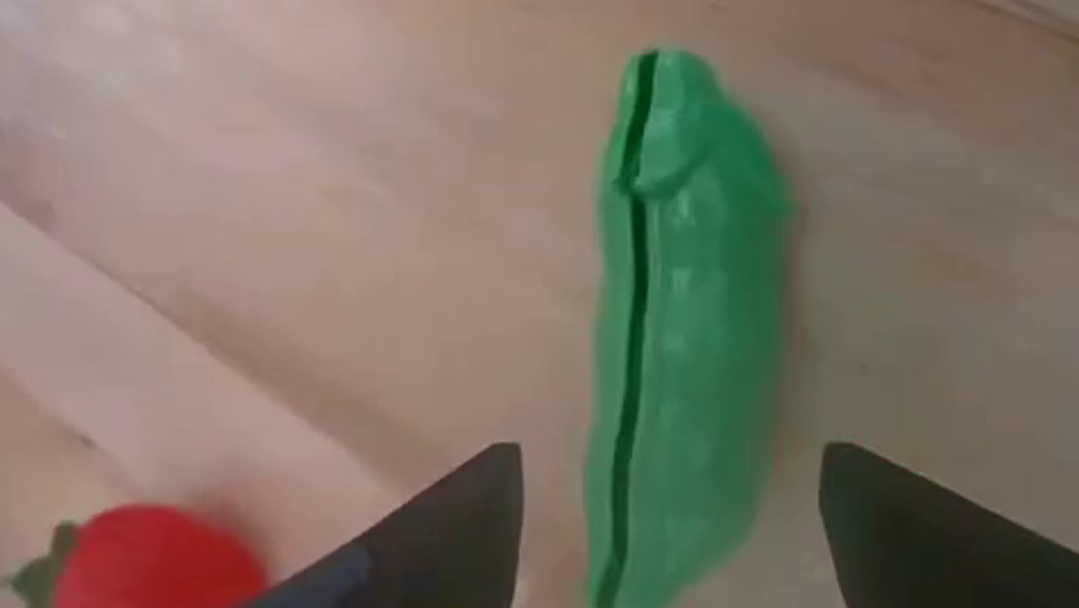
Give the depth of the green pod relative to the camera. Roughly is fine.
~5 inches.
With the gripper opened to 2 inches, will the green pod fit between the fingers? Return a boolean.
True
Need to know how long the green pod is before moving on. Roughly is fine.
~4 inches.
